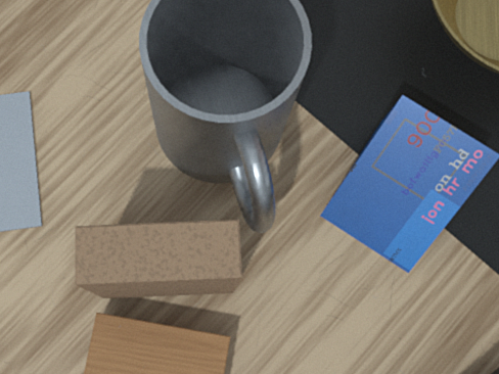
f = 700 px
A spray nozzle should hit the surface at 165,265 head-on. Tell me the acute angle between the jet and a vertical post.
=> 0°
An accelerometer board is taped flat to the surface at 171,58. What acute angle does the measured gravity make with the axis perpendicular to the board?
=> 90°
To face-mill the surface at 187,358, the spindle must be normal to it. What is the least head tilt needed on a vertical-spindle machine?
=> 0°
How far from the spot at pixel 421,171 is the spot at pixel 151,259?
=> 147 mm
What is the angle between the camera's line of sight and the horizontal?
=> 76°
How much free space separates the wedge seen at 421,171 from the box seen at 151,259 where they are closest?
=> 49 mm
